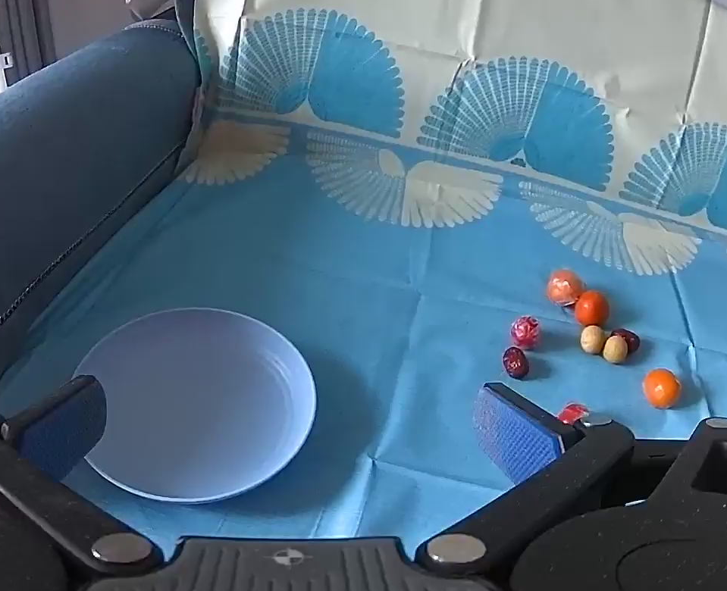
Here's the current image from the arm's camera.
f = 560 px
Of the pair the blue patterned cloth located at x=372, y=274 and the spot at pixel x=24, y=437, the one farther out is the blue patterned cloth located at x=372, y=274.
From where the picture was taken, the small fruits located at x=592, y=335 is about 21.2 in away.
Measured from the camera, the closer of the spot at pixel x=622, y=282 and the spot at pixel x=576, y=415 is the spot at pixel x=576, y=415.
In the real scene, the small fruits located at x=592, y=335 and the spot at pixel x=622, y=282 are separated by 5.3 in, point to point.
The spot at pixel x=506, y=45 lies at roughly 26.8 in from the camera.
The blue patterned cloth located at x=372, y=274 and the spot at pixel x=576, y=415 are 10.4 in apart.
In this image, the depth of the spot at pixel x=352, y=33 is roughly 27.6 in.
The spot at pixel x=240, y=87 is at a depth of 29.2 in.
